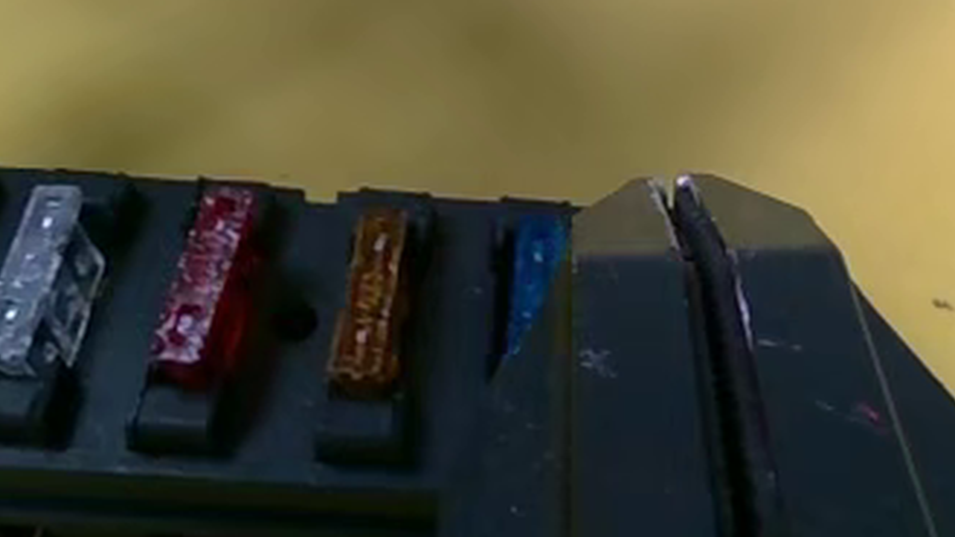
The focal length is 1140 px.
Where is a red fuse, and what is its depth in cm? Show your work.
Position in the image: (207, 309)
Opposite edges: (183, 387), (248, 191)
Span in the image = √((248 − 183)² + (387 − 191)²) = 206 px
Real span ≈ 2.2 cm
Depth = focal length × real span ÷ span in the image = 1140 × 2.2 ÷ 206 = 12.2 cm
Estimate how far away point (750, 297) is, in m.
0.072
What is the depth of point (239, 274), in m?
0.119
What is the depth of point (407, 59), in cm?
18.8
